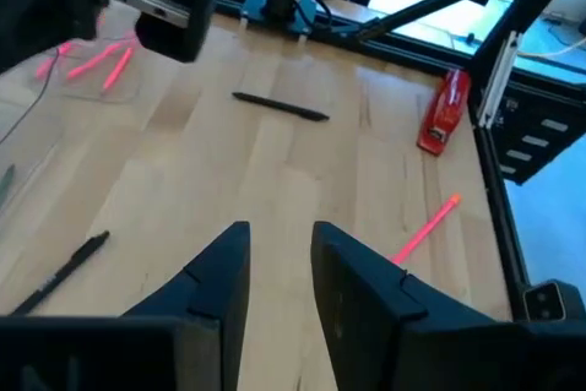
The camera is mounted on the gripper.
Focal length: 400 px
To find the black pen seen at (91,245) in a copy of this photo rotated 180 degrees, should you look on the right or left?
=> Right.
If this photo were rotated 90 degrees counterclockwise, would the black pen seen at (91,245) be below or above the pink pencil seen at (421,238)?
=> Below.
